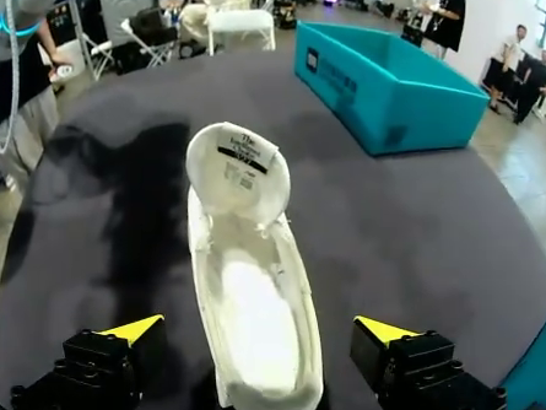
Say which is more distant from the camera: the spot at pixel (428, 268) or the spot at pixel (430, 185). I think the spot at pixel (430, 185).
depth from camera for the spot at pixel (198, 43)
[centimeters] Estimated at 248.5 cm.
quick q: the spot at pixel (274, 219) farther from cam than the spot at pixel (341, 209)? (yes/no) No.
